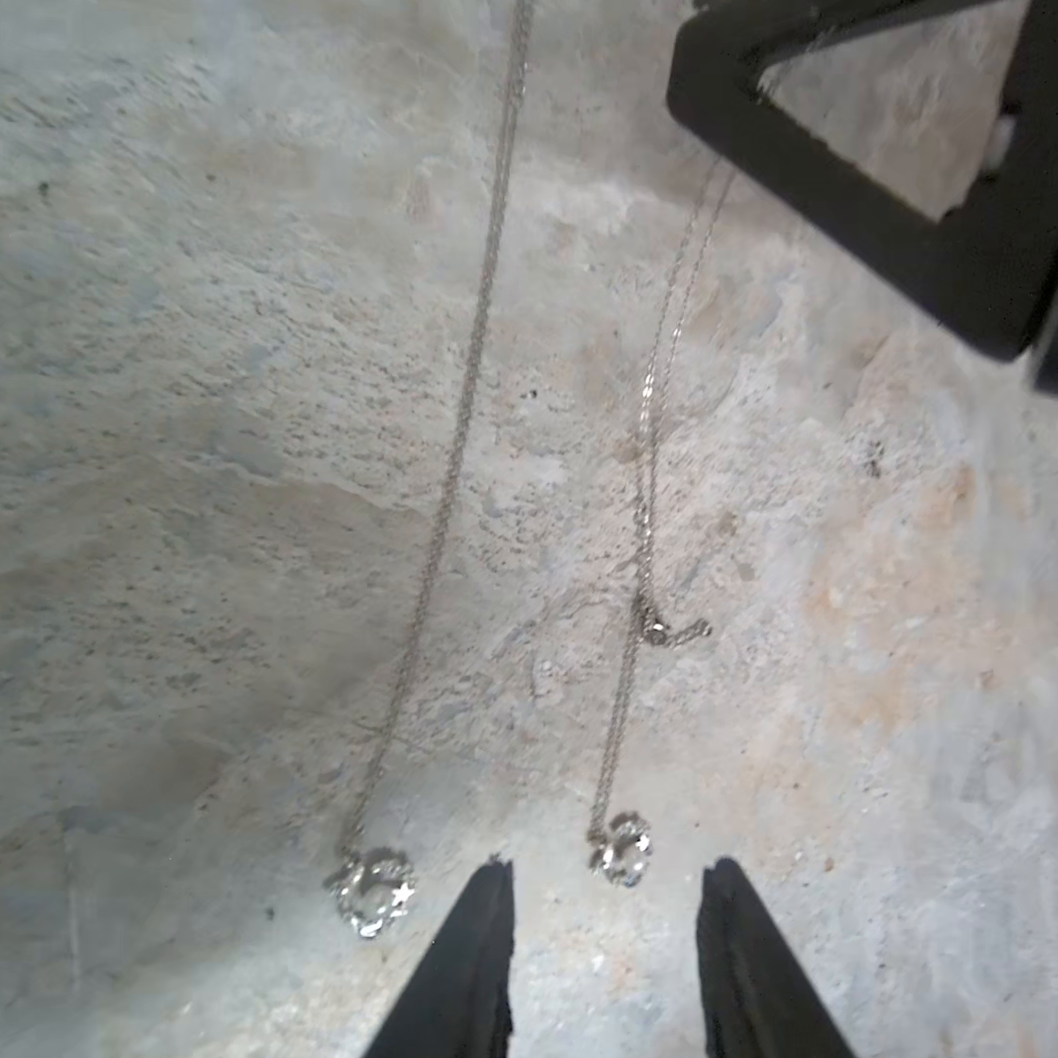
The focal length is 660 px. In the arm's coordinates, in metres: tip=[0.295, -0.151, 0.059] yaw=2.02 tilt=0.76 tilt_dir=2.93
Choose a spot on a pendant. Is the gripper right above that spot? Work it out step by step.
Pendant: pixel (620, 845)
Spot straight below the gripper: (487, 793)
Offset right in the picture ≈ 0.032 m
Offset up in the picture ≈ -0.015 m
Picture right, in the arm's axes = (cos(yaw), sin(yaw)) = (cos(2.02), sin(2.02)) = (-0.434, 0.901)
Picture up, in the arm's axes = (-sin(yaw), cos(yaw)) = (-0.901, -0.434)
Move = offset right × picture right + offset up × picture up = 0.032 × (-0.434, 0.901) + (-0.015) × (-0.901, -0.434) = (0.000, 0.035) m
Target = tip + move = (0.295, -0.151) + (0.000, 0.035) = (0.295, -0.116) m
Length of the move = √(0.000² + 0.035²) = 0.035 m
Lined up (within 0.02 m)? 0.035 ≥ 0.02, so no
